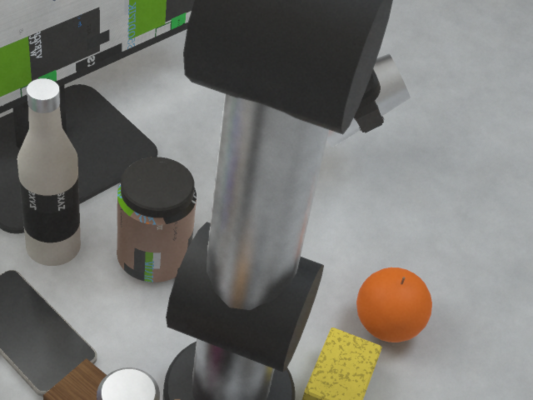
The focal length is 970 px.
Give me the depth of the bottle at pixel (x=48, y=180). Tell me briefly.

It's roughly 0.965 meters from the lens.

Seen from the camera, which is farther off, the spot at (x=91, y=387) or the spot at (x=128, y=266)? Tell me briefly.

That's the spot at (x=128, y=266).

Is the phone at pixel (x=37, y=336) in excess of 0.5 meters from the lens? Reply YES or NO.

YES

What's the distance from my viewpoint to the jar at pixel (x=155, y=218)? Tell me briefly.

The depth is 0.988 meters.

